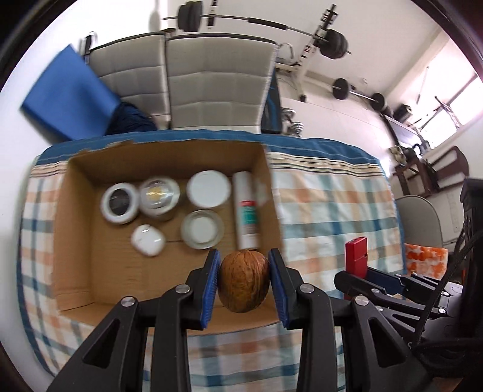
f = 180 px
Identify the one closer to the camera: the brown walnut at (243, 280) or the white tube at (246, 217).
The brown walnut
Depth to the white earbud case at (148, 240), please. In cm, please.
Approximately 28.8 cm
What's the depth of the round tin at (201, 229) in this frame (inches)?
Approximately 12.1 in
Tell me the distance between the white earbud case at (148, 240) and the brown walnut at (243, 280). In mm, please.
Approximately 256 mm
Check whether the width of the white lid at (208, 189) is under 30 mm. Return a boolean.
False
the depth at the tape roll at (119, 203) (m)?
Approximately 0.283 m
